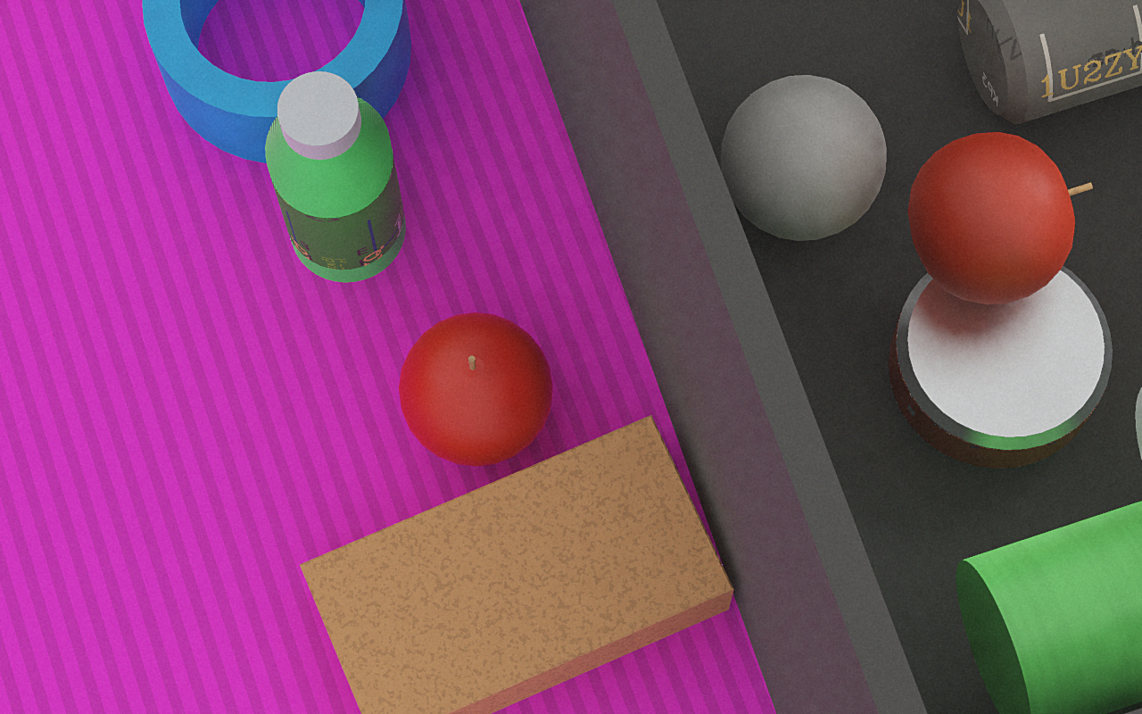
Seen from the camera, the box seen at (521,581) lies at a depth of 92.5 centimeters.
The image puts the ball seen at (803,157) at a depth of 94.8 centimeters.
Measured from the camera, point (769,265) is 100.1 centimeters away.
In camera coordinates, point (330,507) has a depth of 97.3 centimeters.
